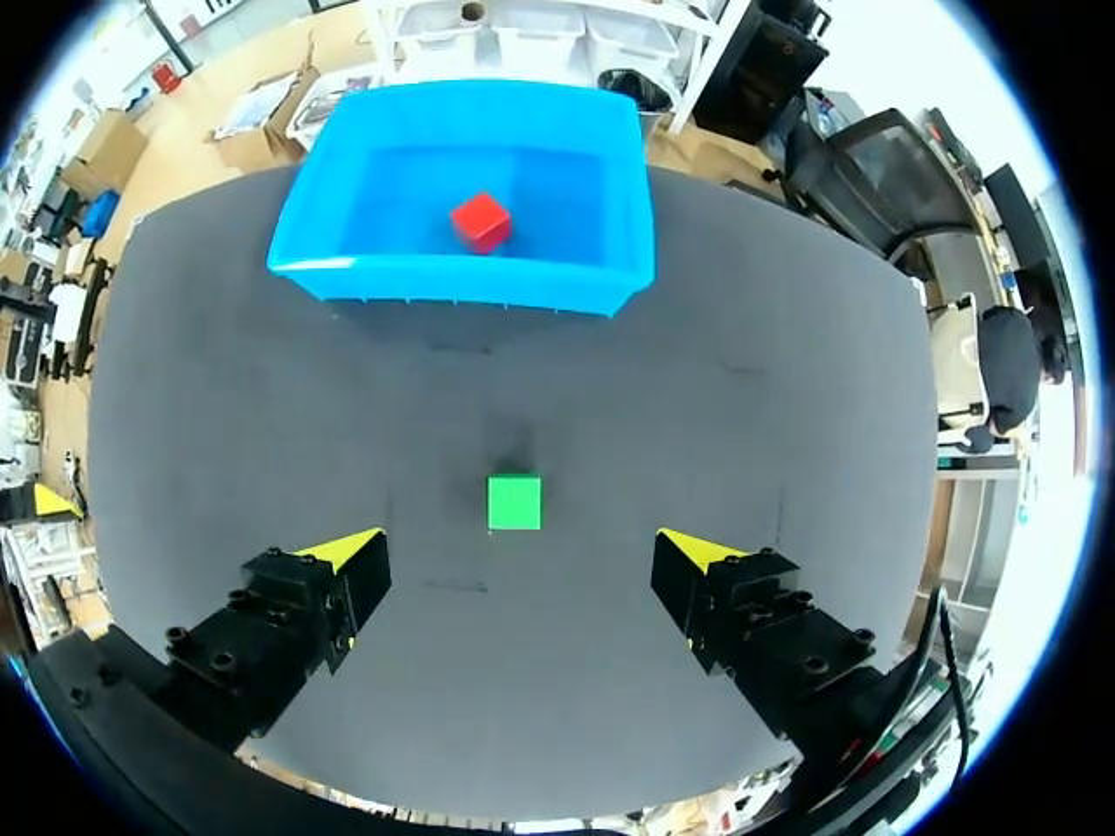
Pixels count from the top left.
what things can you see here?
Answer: bin, two cubes, two grippers, table, office chair, cardboard boxes
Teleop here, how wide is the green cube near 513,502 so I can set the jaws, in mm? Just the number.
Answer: 30
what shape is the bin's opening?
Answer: it's roughly rectangular with rounded corners.
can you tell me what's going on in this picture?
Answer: two black robot grippers with yellow tips reach over a dark grey table holding a couple of small blocks and a plastic bin, with a cluttered room around it.
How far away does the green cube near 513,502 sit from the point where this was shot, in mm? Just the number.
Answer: 200
